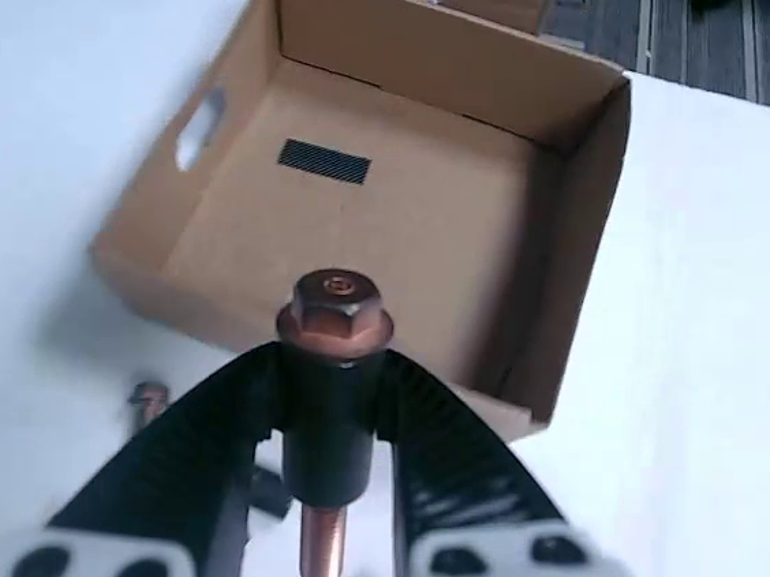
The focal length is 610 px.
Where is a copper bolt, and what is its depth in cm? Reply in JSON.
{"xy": [322, 527], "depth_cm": 13.6}
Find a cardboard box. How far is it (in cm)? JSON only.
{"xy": [490, 131], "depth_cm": 35.3}
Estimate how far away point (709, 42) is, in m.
1.322
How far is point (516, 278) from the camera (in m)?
0.315
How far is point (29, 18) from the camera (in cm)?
37.7
